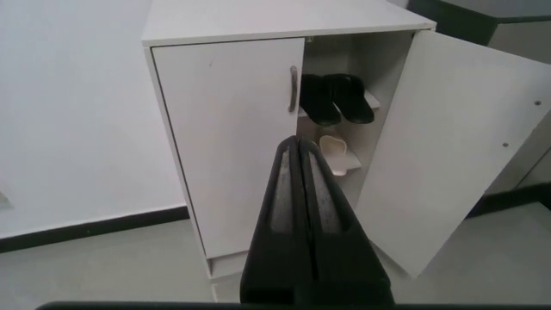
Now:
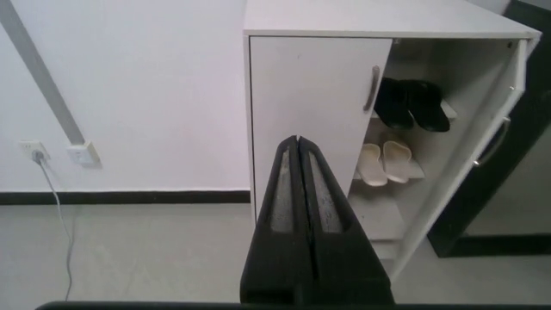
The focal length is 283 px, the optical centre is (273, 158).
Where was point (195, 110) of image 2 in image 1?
[116, 129]
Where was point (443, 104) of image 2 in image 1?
[367, 95]
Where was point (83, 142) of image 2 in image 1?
out of view
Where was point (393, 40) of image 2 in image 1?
[306, 38]
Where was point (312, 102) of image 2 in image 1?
[234, 110]
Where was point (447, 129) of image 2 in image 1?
[372, 120]
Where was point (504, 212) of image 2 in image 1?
hidden
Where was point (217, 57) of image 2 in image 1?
[131, 69]
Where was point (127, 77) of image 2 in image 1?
[25, 101]
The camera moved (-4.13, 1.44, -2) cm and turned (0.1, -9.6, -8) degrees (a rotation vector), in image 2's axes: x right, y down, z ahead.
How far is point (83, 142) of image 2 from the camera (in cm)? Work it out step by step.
Match in image 1: out of view, so can't triangulate
Depth ≈ 82.8 cm
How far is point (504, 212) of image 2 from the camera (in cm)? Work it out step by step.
Match in image 1: hidden, so can't triangulate
Depth ≈ 78.3 cm
